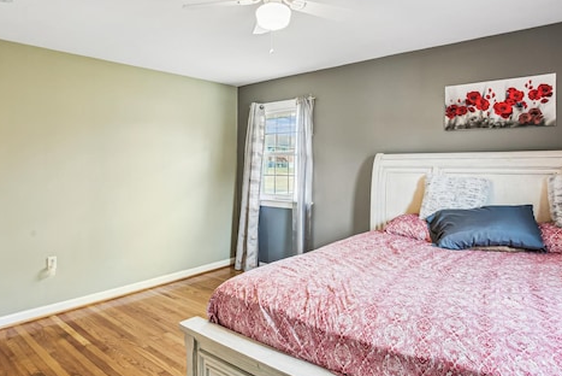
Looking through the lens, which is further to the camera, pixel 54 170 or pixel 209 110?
pixel 209 110

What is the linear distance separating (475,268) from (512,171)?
4.09ft

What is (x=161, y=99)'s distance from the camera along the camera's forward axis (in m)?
4.14

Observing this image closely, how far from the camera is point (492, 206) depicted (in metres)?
2.85

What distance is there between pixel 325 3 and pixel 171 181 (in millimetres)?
2550

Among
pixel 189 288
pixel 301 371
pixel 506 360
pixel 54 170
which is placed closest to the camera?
pixel 506 360

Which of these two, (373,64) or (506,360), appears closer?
(506,360)

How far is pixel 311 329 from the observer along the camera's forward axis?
1473 mm

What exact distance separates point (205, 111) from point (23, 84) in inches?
75.7

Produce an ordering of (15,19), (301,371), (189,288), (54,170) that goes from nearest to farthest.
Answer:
(301,371), (15,19), (54,170), (189,288)

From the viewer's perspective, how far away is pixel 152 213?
4.08m

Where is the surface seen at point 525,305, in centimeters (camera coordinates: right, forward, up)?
(93, 151, -45)

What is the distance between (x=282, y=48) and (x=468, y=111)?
164 centimetres

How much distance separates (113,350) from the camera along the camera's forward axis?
2663mm

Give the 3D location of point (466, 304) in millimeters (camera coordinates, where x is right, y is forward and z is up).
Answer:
(712, 1510, -451)

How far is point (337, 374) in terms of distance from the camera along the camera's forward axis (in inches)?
54.4

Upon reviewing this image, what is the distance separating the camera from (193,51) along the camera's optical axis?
11.3 ft

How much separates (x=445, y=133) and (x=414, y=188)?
0.54 meters

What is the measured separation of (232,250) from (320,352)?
369cm

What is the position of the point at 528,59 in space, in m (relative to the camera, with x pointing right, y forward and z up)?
(1.85, 3.06, 0.95)

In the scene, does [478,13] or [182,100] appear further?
[182,100]

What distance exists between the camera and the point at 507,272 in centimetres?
202

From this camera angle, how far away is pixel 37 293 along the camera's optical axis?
3.23 metres
